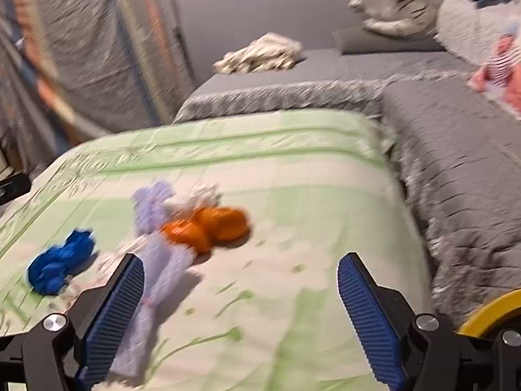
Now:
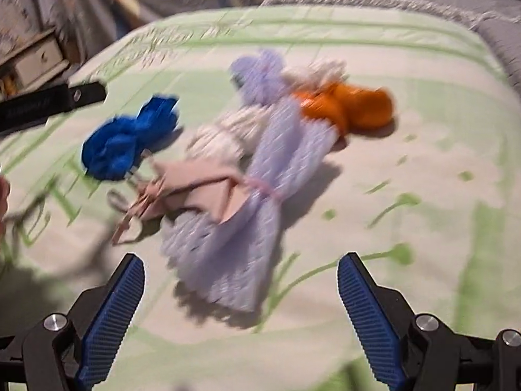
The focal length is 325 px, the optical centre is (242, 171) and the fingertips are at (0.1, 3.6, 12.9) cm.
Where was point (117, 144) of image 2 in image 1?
[51, 269]
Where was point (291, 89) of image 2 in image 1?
[171, 217]
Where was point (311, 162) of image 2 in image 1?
[174, 277]
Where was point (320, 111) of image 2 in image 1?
[184, 236]
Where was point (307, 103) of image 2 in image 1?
[176, 231]
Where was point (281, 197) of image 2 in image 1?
[153, 303]
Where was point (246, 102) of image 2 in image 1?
[137, 232]
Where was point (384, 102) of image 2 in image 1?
[238, 219]
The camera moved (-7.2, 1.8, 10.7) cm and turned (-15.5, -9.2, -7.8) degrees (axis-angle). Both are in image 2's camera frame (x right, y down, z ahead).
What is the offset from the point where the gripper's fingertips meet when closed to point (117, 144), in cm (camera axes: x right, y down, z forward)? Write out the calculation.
Same point in image 1: (51, 269)
Lens distortion: too large to triangulate
Estimated depth ~ 28.0 cm
Right of the camera ~ -11.4 cm
Down from the camera ~ -2.5 cm
Offset = (right, down, depth) - fingertips = (-11.4, -2.5, 28.0) - (0.1, 3.6, 12.9) = (-11.5, -6.1, 15.1) cm
Between the fingers? no
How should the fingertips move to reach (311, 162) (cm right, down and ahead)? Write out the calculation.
Same point in image 1: (174, 277)
Lens distortion: too large to triangulate
Estimated depth ~ 21.7 cm
Right of the camera = (x - centre x) * depth / focal length = (311 - 242) * 21.7 / 325 = 4.6 cm
Down from the camera = (y - centre y) * depth / focal length = (162 - 171) * 21.7 / 325 = -0.6 cm
Offset = (right, down, depth) - fingertips = (4.6, -0.6, 21.7) - (0.1, 3.6, 12.9) = (4.5, -4.2, 8.8) cm
Between the fingers? no
